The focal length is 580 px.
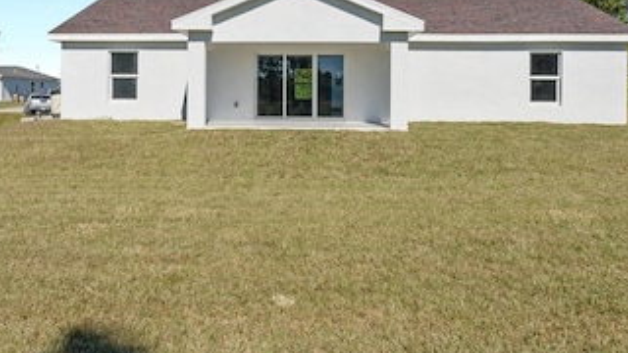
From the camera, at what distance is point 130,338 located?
4.24m

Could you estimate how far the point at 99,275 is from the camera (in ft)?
18.1

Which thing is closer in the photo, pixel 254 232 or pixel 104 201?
pixel 254 232

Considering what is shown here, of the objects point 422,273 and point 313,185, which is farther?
point 313,185

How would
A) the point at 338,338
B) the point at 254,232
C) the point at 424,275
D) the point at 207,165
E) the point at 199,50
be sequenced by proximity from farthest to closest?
the point at 199,50 > the point at 207,165 > the point at 254,232 > the point at 424,275 > the point at 338,338

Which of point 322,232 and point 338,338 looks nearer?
point 338,338

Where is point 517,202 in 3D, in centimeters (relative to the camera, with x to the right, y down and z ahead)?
(303, 36, 886)

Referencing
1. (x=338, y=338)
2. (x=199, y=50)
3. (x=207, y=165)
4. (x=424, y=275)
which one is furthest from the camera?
(x=199, y=50)

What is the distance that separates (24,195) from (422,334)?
7146mm

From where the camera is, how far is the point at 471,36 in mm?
17592

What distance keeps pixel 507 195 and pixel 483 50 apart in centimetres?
975

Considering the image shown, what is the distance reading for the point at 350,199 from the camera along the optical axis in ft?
29.8

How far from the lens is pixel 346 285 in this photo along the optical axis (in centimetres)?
533

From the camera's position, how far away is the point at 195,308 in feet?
15.6

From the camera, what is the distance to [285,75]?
57.7 ft

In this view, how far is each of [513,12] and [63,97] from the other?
1475 cm

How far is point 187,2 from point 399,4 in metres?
7.61

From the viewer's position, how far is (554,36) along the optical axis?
686 inches

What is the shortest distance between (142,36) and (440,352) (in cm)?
1559

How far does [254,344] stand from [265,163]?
305 inches

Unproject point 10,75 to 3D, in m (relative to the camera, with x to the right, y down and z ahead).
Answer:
(-33.30, -11.13, 61.50)

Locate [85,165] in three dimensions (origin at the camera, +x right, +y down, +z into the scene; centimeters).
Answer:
(-460, -24, 1153)

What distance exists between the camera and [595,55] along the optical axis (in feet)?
58.3
